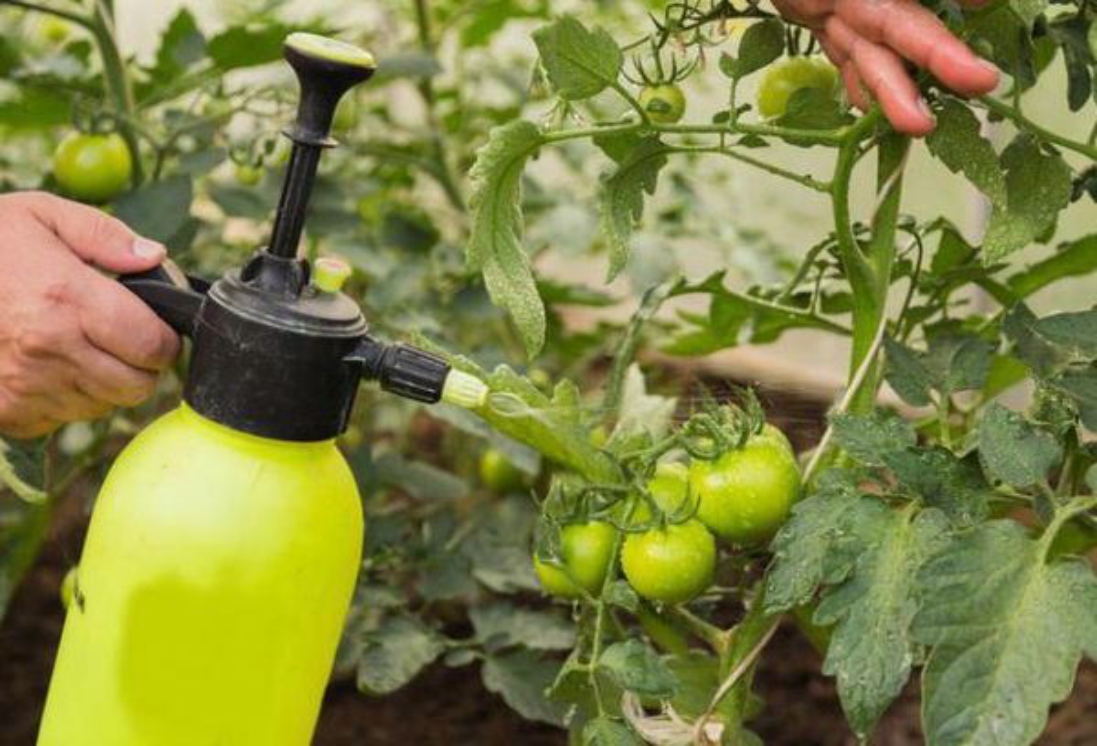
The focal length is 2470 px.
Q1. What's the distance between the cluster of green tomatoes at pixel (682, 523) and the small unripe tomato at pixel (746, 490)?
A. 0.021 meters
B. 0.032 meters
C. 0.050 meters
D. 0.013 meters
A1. B. 0.032 meters

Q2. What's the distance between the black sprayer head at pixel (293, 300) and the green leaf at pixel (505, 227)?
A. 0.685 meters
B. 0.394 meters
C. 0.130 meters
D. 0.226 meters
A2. C. 0.130 meters

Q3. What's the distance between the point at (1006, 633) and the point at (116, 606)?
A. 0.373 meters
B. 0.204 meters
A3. A. 0.373 meters

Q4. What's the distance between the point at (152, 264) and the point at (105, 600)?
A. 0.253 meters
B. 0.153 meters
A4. B. 0.153 meters

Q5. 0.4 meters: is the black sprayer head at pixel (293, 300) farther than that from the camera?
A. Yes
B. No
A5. A. Yes

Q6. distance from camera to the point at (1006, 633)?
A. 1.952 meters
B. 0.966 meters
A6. B. 0.966 meters

